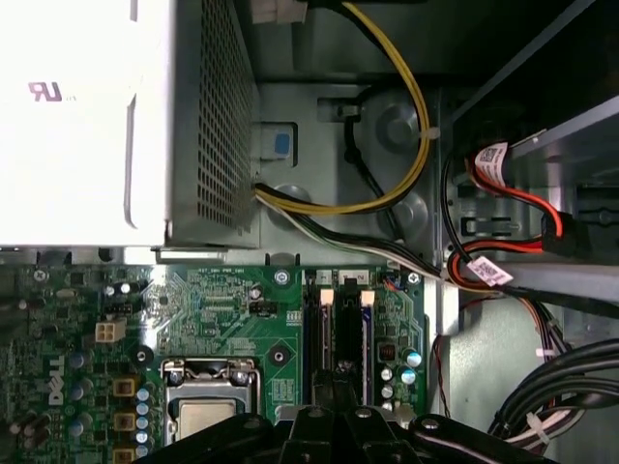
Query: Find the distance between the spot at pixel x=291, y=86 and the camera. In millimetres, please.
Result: 229 mm
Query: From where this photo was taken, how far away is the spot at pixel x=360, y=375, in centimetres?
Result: 19.8 cm
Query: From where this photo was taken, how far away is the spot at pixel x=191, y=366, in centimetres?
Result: 20.8 cm
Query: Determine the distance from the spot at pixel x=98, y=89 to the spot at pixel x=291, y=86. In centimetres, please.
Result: 17.2 cm
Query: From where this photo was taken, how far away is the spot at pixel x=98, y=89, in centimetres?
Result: 7.2 cm
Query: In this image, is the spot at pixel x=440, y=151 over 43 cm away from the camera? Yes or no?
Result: no
